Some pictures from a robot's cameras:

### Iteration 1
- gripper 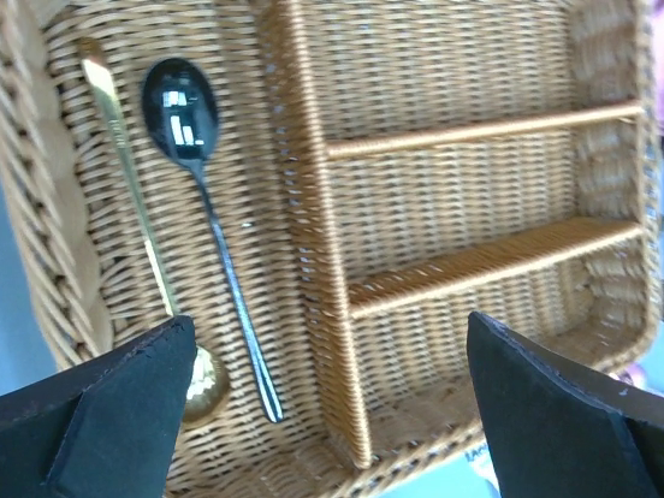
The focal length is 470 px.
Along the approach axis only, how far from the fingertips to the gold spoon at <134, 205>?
95 mm
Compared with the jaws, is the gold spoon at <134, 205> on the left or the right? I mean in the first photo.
left

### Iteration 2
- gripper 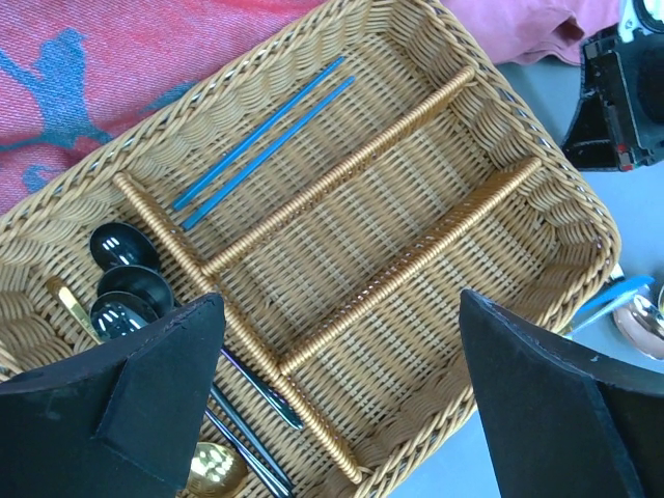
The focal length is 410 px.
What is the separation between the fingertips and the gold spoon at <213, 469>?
220 mm

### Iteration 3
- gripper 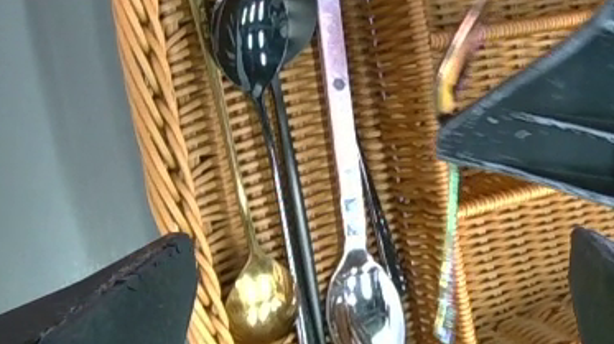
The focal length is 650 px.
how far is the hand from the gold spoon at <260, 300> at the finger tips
177 mm

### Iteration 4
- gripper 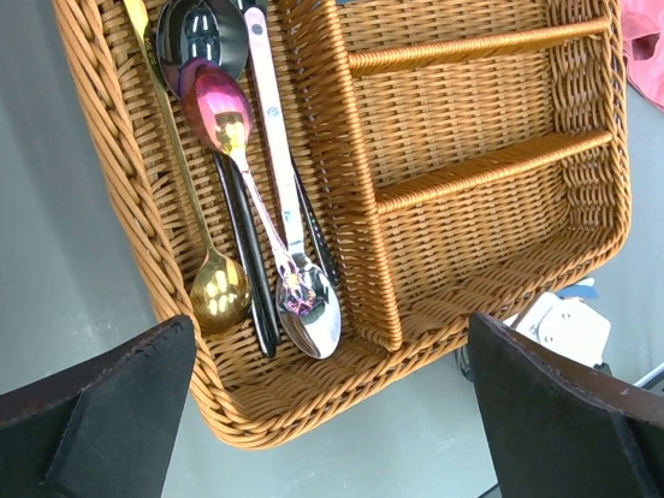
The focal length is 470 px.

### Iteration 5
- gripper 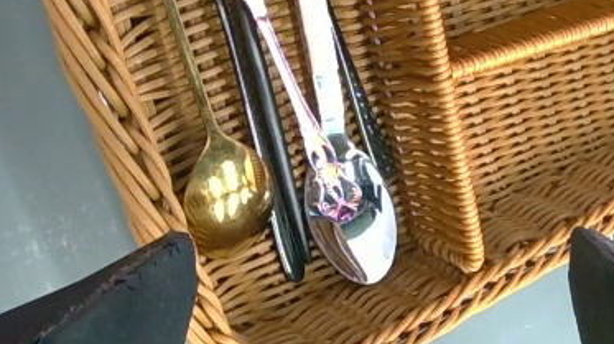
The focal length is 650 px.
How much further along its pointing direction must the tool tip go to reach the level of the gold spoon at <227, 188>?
78 mm
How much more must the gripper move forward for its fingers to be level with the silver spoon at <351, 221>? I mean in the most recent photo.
80 mm
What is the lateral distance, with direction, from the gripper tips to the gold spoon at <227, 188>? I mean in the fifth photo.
61 mm to the left
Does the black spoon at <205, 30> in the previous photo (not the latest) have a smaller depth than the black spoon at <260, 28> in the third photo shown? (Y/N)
Y
